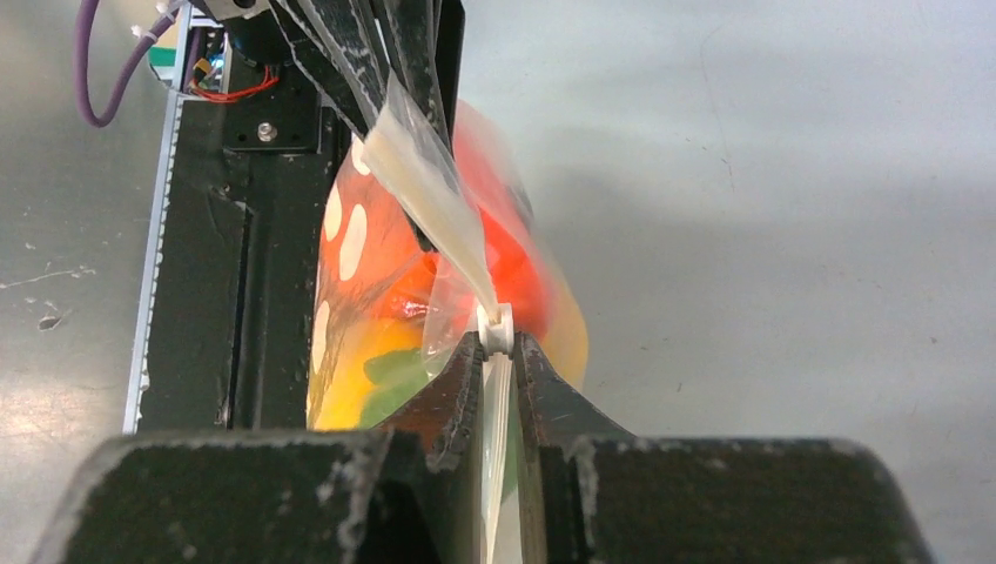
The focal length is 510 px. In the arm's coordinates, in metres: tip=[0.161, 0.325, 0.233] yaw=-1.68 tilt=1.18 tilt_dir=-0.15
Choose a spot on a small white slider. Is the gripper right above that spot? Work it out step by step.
Small white slider: at (496, 328)
Going straight down, the gripper lands at: (478, 397)
Error right in the picture ≈ -0.002 m
Error up in the picture ≈ 0.003 m
Picture right, in the arm's axes = (cos(yaw), sin(yaw)) = (cos(-1.68), sin(-1.68)) = (-0.109, -0.994)
Picture up, in the arm's axes = (-sin(yaw), cos(yaw)) = (0.994, -0.109)
Move = error right × picture right + error up × picture up = -0.002 × (-0.109, -0.994) + 0.003 × (0.994, -0.109) = (0.003, 0.002) m
Target = tip + move = (0.161, 0.325) + (0.003, 0.002) = (0.164, 0.327) m
Distance to move = √(0.003² + 0.002²) = 0.004 m
Lined up (within 0.02 m)? 0.004 < 0.02, so yes
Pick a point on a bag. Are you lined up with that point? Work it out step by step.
Bag: at (365, 295)
Going straight down, the gripper lands at: (478, 397)
Error right in the picture ≈ -0.048 m
Error up in the picture ≈ 0.024 m
Picture right, in the arm's axes = (cos(yaw), sin(yaw)) = (cos(-1.68), sin(-1.68)) = (-0.109, -0.994)
Picture up, in the arm's axes = (-sin(yaw), cos(yaw)) = (0.994, -0.109)
Move = error right × picture right + error up × picture up = -0.048 × (-0.109, -0.994) + 0.024 × (0.994, -0.109) = (0.029, 0.045) m
Target = tip + move = (0.161, 0.325) + (0.029, 0.045) = (0.190, 0.370) m
Distance to move = √(0.029² + 0.045²) = 0.054 m
Lined up (within 0.02 m)? 0.054 ≥ 0.02, so no
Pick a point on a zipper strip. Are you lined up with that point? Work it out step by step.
Zipper strip: at (429, 194)
Going straight down, the gripper lands at: (478, 397)
Error right in the picture ≈ -0.020 m
Error up in the picture ≈ 0.025 m
Picture right, in the arm's axes = (cos(yaw), sin(yaw)) = (cos(-1.68), sin(-1.68)) = (-0.109, -0.994)
Picture up, in the arm's axes = (-sin(yaw), cos(yaw)) = (0.994, -0.109)
Move = error right × picture right + error up × picture up = -0.020 × (-0.109, -0.994) + 0.025 × (0.994, -0.109) = (0.027, 0.017) m
Target = tip + move = (0.161, 0.325) + (0.027, 0.017) = (0.188, 0.342) m
Distance to move = √(0.027² + 0.017²) = 0.032 m
Lined up (within 0.02 m)? 0.032 ≥ 0.02, so no
